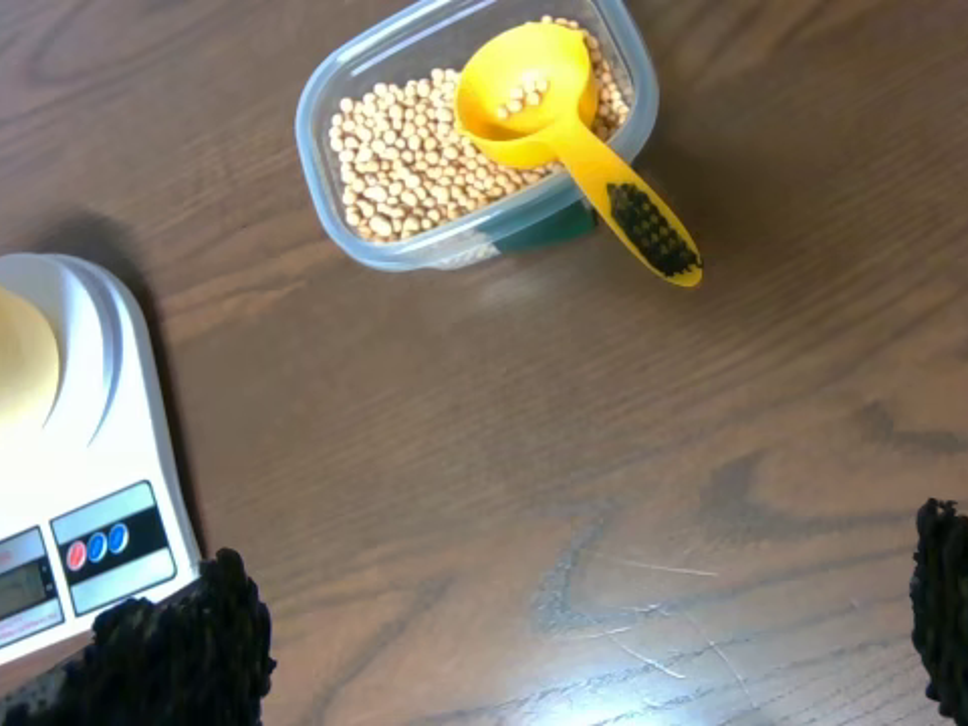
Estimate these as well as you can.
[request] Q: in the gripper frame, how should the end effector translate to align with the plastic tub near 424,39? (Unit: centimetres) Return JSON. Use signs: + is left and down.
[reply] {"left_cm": 6.8, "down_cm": -8.1}
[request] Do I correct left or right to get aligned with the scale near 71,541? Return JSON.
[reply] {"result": "left"}
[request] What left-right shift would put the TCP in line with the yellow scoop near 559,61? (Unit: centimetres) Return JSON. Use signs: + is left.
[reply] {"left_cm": 0.4}
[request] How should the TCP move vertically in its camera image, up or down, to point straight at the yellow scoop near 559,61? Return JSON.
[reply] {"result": "up"}
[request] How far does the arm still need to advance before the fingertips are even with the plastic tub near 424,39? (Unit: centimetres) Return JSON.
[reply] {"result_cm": 27.1}
